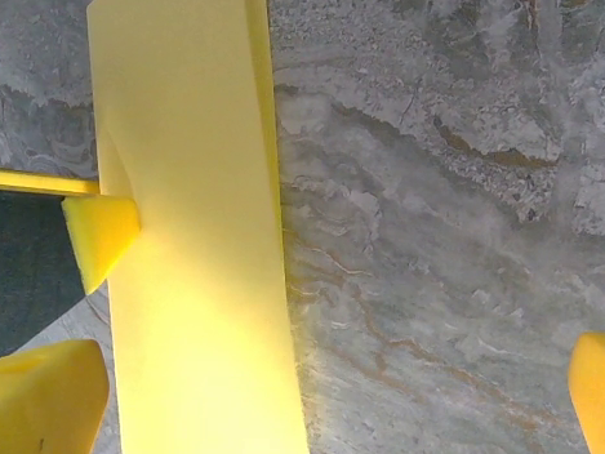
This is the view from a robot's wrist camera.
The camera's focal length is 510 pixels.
### You're trying to reach the yellow paper at pixel (204, 351). Move left or right?
left

### Distance the end effector must still advance to draw even with the yellow paper at pixel (204, 351) (cm)? Roughly is fine. Just the number.
9

